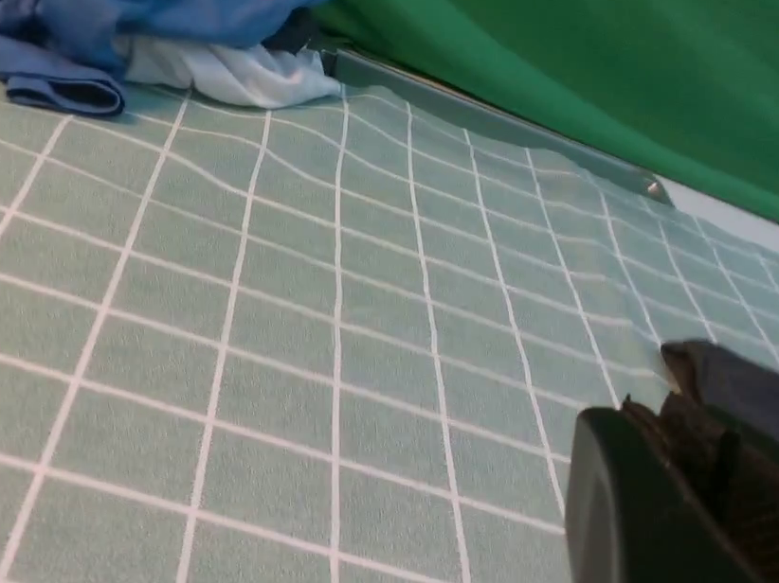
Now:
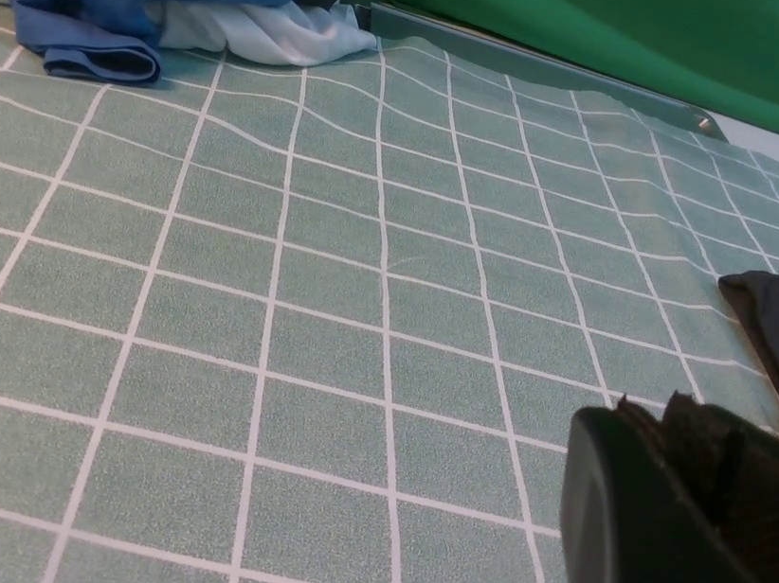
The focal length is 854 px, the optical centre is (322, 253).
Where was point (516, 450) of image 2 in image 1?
[459, 511]
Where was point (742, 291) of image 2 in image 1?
[684, 358]
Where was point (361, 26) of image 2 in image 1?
[326, 72]
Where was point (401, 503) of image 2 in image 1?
[343, 563]
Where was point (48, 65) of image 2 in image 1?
[11, 93]
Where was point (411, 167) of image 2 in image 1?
[369, 215]
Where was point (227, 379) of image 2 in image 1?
[175, 426]
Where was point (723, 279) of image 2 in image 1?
[665, 346]
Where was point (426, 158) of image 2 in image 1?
[384, 207]
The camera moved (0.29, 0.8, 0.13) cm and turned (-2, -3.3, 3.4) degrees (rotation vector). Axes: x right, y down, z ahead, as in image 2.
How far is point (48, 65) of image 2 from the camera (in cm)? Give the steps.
In image 1: (11, 93)
Lens distortion: small
Corrected for the turn = (11, 93) rotated by (2, 3.3, -3.4) degrees = (54, 82)
Disparity in y = 82 − 65 = 17 px
Pixels from centre = 82 − 253 = -171 px
Depth = (focal length × move down − pixels from centre × move ahead) ÷ disparity = (854 × 0.8 − (-171) × 0.13) ÷ 17 = (683.2 − (-22.23)) ÷ 17 = 705.43 ÷ 17 = 41.5 cm
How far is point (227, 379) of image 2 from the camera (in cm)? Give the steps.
In image 1: (175, 426)
Lens distortion: small
Corrected for the turn = (175, 426) rotated by (2, 3.3, -3.4) degrees = (235, 401)
Disparity in y = 401 − 379 = 22 px
Pixels from centre = 401 − 253 = 148 px
Depth = (focal length × move down − pixels from centre × move ahead) ÷ disparity = (854 × 0.8 − 148 × 0.13) ÷ 22 = (683.2 − 19.24) ÷ 22 = 663.96 ÷ 22 = 30.2 cm
